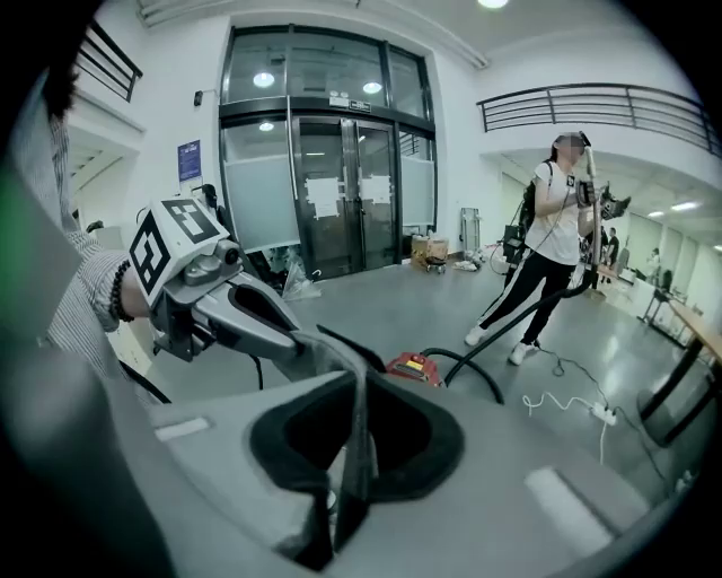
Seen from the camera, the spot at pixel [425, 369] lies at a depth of 2 feet.
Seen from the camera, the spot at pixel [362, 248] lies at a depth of 9 feet.
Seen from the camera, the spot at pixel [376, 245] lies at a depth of 9 feet.
